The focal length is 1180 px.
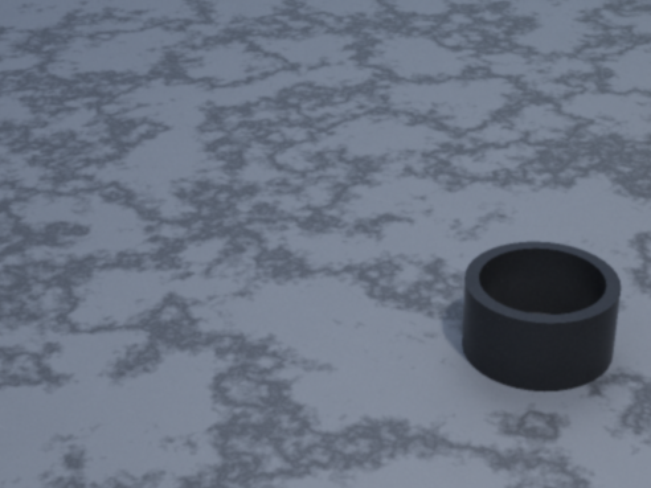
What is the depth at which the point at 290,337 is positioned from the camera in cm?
73.4

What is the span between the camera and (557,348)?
2.175ft

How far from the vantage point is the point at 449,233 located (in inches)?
33.24

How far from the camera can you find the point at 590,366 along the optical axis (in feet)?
2.225

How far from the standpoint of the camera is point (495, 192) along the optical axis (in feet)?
2.948

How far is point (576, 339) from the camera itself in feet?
2.172

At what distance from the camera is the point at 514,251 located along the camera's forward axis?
2.384 ft

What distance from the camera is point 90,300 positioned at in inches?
30.64
